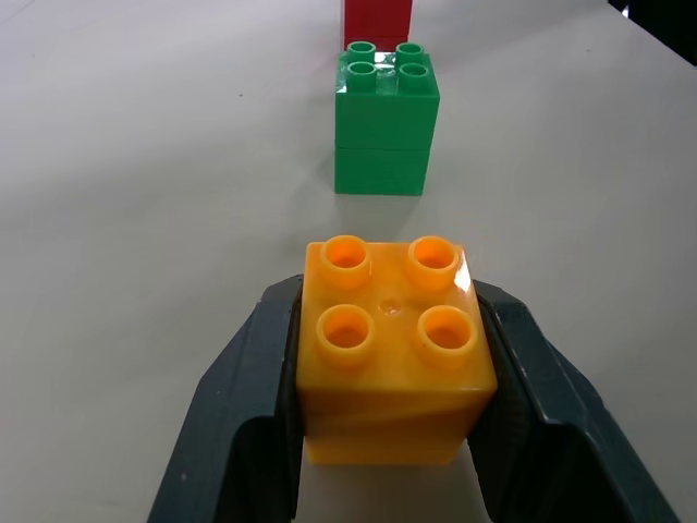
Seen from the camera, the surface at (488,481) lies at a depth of 2.8 in.
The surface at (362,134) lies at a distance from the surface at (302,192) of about 1.2 in.
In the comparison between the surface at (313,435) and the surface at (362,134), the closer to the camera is the surface at (313,435).
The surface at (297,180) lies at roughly 6.2 in from the camera.
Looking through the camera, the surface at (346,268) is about 2.9 in away.
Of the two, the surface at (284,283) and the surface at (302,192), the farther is the surface at (302,192).
